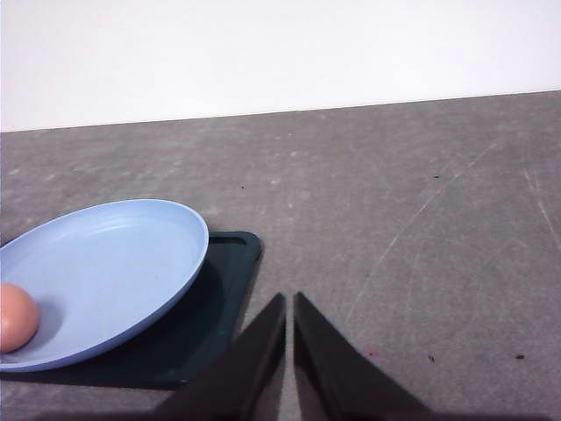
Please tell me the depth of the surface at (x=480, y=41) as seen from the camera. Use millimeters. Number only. 626
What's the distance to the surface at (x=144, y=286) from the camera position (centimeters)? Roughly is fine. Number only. 32
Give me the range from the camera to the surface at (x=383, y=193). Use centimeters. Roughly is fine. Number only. 43
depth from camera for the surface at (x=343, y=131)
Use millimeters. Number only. 599
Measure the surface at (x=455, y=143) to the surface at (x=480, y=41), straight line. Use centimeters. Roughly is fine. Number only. 22
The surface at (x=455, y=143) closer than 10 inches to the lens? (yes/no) No.
